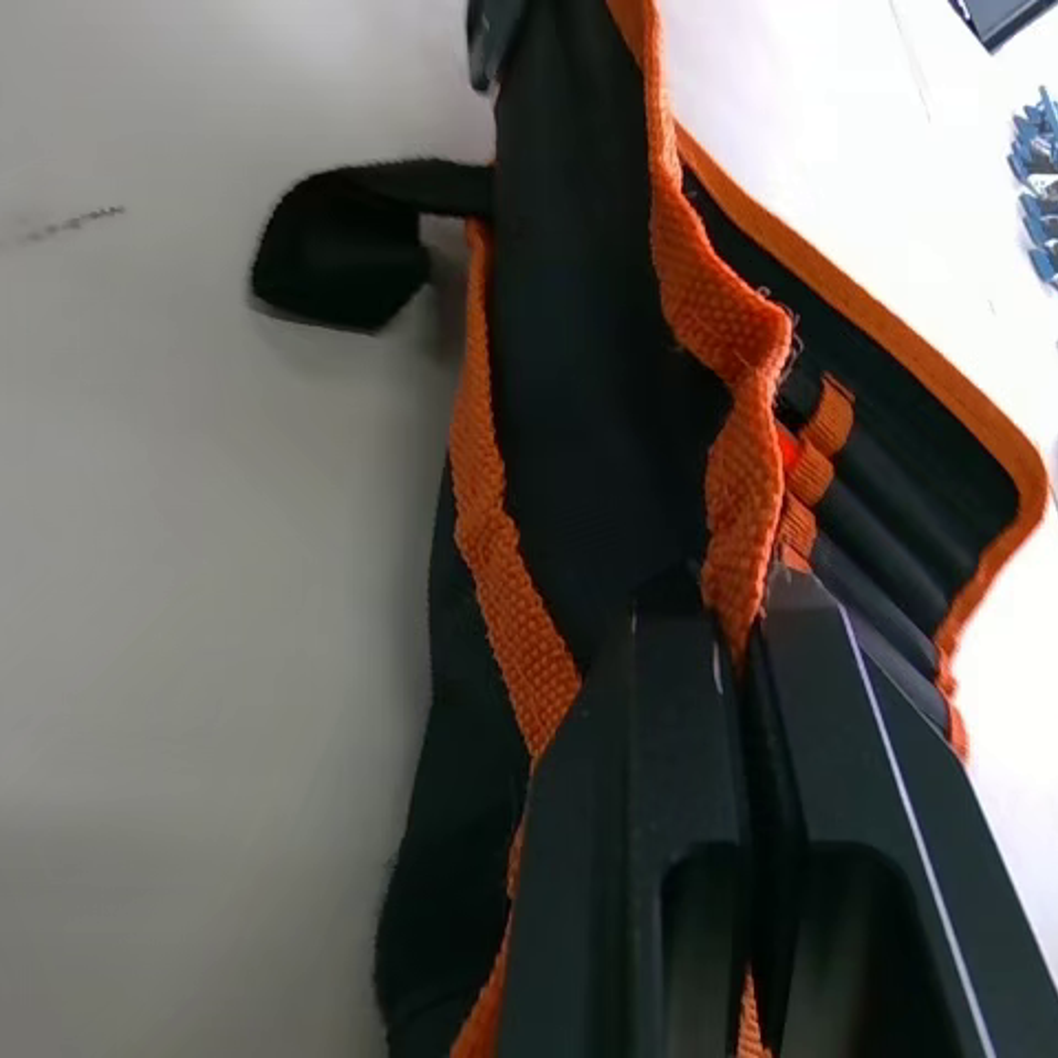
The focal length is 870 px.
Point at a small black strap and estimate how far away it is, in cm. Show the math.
Position in the image: (340, 263)
Edge pixels: (372, 166), (372, 329)
Span in the image = 329 - 166 = 163 px
Real span: about 2.5 cm
Depth = focal length * real span / span in the image = 870 * 2.5 / 163 = 13.3 cm
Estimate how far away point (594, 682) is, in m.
0.07
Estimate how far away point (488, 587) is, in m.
0.11
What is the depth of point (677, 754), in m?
0.06
